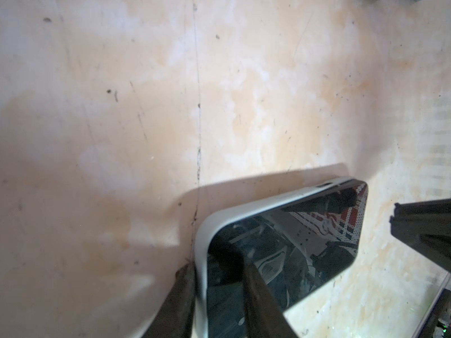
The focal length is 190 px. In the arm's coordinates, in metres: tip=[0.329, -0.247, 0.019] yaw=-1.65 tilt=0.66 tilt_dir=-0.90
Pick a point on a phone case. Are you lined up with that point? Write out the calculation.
Phone case: at (238, 212)
Spot straight below the gripper: (218, 277)
Offset right in the image ≈ 0.012 m
Offset up in the image ≈ 0.028 m
Image right, in the arm's axes = (cos(yaw), sin(yaw)) = (cos(-1.65), sin(-1.65)) = (-0.079, -0.997)
Image up, in the arm's axes = (-sin(yaw), cos(yaw)) = (0.997, -0.079)
Move = offset right * image right + offset up * image up = 0.012 * (-0.079, -0.997) + 0.028 * (0.997, -0.079) = (0.027, -0.014) m
Goal = tip + move = (0.329, -0.247) + (0.027, -0.014) = (0.356, -0.261) m
Distance to move = sqrt(0.027^2 + (-0.014)^2) = 0.030 m
Lined up (within 0.02 m)? 0.030 >= 0.02, so no
